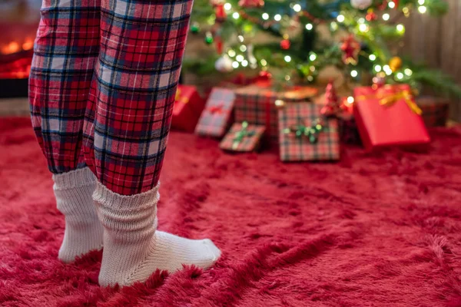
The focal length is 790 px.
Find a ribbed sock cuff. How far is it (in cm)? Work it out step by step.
Position in the image: (125, 199)
Endpoints: (93, 197), (157, 200)
Apparent span = sqrt((157 - 93)**2 + (200 - 197)**2) = 64 px
Actual span ~ 12.9 cm
Depth = focal length * actual span / apparent span = 790 * 12.9 / 64 = 159.2 cm
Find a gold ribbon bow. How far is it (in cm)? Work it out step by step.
Position in the image: (394, 99)
Endpoints: (356, 97), (422, 110)
Apparent span = sqrt((422 - 356)**2 + (110 - 97)**2) = 67 px
Actual span ~ 20.6 cm
Depth = focal length * actual span / apparent span = 790 * 20.6 / 67 = 242.9 cm
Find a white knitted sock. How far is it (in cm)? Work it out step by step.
Position in the image: (142, 240)
Endpoints: (97, 214), (207, 268)
Apparent span = sqrt((207 - 97)**2 + (268 - 214)**2) = 123 px
Actual span ~ 25.3 cm
Depth = focal length * actual span / apparent span = 790 * 25.3 / 123 = 162.5 cm
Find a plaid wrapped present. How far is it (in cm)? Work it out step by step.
Position in the image: (265, 105)
Endpoints: (234, 112), (316, 93)
Apparent span = sqrt((316 - 234)**2 + (112 - 93)**2) = 84 px
Actual span ~ 27.4 cm
Depth = focal length * actual span / apparent span = 790 * 27.4 / 84 = 257.7 cm
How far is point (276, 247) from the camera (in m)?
1.79
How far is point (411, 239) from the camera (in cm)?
182.8
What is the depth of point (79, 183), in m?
1.68
